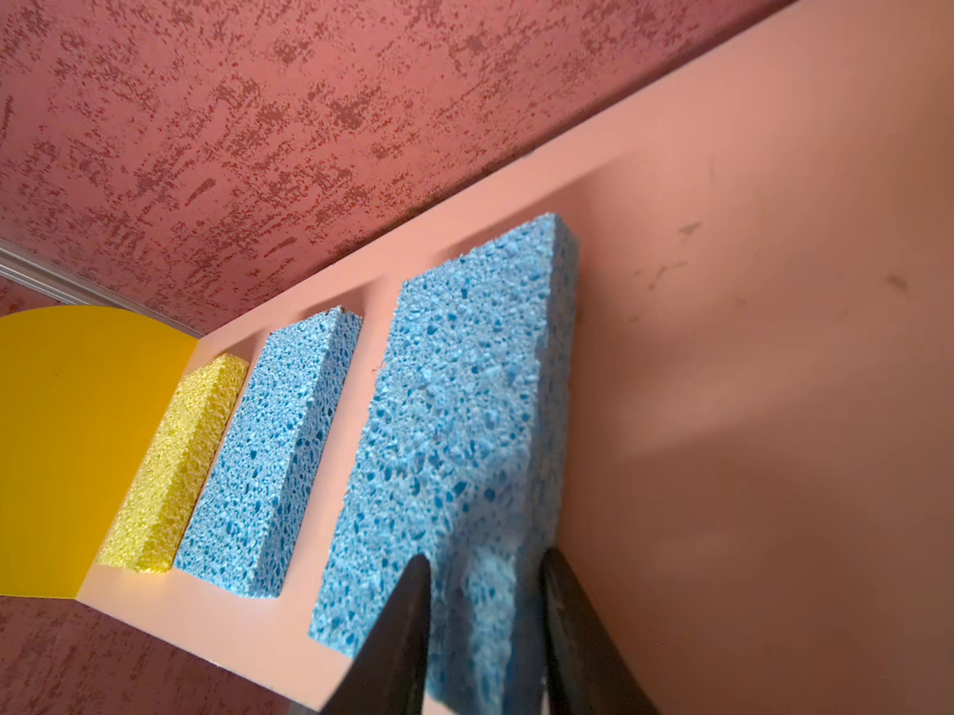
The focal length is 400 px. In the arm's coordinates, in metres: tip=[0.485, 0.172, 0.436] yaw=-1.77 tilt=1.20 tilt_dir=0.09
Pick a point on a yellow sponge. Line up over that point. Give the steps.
Yellow sponge: at (150, 522)
Going straight down, the gripper lands at: (474, 577)
Error right in the picture: about -0.220 m
Error up in the picture: about 0.045 m
Picture right, in the arm's axes = (cos(yaw), sin(yaw)) = (cos(-1.77), sin(-1.77)) = (-0.198, -0.980)
Picture up, in the arm's axes = (-sin(yaw), cos(yaw)) = (0.980, -0.198)
Move = error right * picture right + error up * picture up = -0.220 * (-0.198, -0.980) + 0.045 * (0.980, -0.198) = (0.088, 0.207) m
New position = tip + move = (0.485, 0.172) + (0.088, 0.207) = (0.573, 0.379) m
Distance to move = sqrt(0.088^2 + 0.207^2) = 0.225 m
Lined up to begin with (within 0.02 m)? 0.225 >= 0.02, so no
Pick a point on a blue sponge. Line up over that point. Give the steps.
Blue sponge: at (238, 544)
Going straight down, the gripper lands at: (474, 577)
Error right in the picture: about -0.121 m
Error up in the picture: about 0.023 m
Picture right, in the arm's axes = (cos(yaw), sin(yaw)) = (cos(-1.77), sin(-1.77)) = (-0.198, -0.980)
Picture up, in the arm's axes = (-sin(yaw), cos(yaw)) = (0.980, -0.198)
Move = error right * picture right + error up * picture up = -0.121 * (-0.198, -0.980) + 0.023 * (0.980, -0.198) = (0.046, 0.114) m
New position = tip + move = (0.485, 0.172) + (0.046, 0.114) = (0.531, 0.286) m
Distance to move = sqrt(0.046^2 + 0.114^2) = 0.123 m
Lined up to begin with (within 0.02 m)? 0.123 >= 0.02, so no
